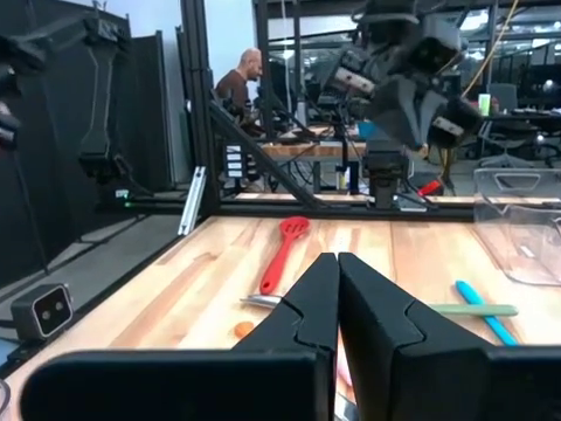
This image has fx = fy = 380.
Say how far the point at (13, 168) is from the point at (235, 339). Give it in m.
2.500
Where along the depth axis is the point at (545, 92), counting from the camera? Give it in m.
3.683
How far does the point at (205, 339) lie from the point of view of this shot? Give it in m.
0.413
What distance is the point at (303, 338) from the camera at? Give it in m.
0.061
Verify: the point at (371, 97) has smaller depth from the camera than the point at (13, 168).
yes
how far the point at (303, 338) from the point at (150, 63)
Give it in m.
4.023
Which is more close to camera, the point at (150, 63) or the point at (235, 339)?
point at (235, 339)
